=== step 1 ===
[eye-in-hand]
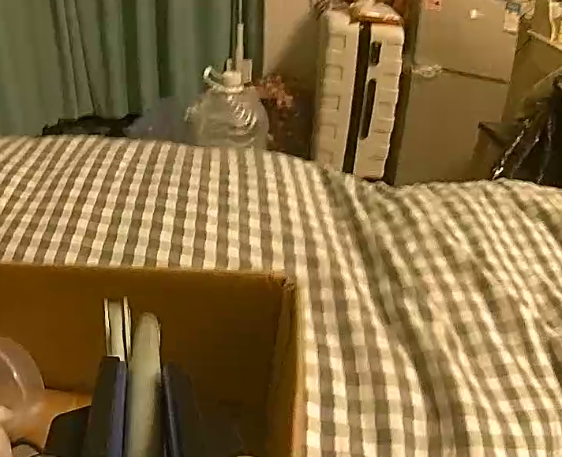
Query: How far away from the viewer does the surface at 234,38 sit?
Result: The distance between the lens and the surface at 234,38 is 6.4 feet.
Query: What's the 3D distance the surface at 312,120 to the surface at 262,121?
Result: The direct distance between the surface at 312,120 and the surface at 262,121 works out to 1.0 feet.
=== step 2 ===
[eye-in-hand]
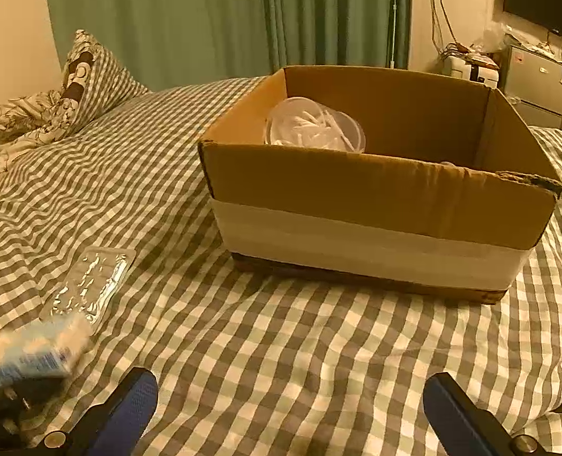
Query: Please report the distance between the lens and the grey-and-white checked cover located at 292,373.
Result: As far as I can tell, the grey-and-white checked cover located at 292,373 is 0.6 feet from the camera.
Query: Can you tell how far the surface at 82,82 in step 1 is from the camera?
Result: The surface at 82,82 in step 1 has a depth from the camera of 6.5 feet.
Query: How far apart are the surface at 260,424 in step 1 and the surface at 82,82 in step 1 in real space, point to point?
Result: The distance separating the surface at 260,424 in step 1 and the surface at 82,82 in step 1 is roughly 6.8 feet.
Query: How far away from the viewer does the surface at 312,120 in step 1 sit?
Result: The picture puts the surface at 312,120 in step 1 at a depth of 5.8 feet.
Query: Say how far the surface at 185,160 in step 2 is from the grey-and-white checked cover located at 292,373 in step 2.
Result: The actual distance between the surface at 185,160 in step 2 and the grey-and-white checked cover located at 292,373 in step 2 is close to 1.0 feet.
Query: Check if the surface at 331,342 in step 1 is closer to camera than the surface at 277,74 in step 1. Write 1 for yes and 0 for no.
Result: 1
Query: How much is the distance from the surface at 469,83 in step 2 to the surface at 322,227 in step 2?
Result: From the surface at 469,83 in step 2 to the surface at 322,227 in step 2 it is 0.7 feet.
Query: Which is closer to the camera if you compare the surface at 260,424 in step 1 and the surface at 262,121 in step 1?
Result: In the depth comparison of the surface at 260,424 in step 1 and the surface at 262,121 in step 1, the closer one is the surface at 260,424 in step 1.
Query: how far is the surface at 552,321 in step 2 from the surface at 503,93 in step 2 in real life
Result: Taking depth into account, the surface at 503,93 in step 2 and the surface at 552,321 in step 2 are 5.5 feet apart.
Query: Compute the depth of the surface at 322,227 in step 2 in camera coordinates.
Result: The distance from the camera to the surface at 322,227 in step 2 is 0.6 feet.
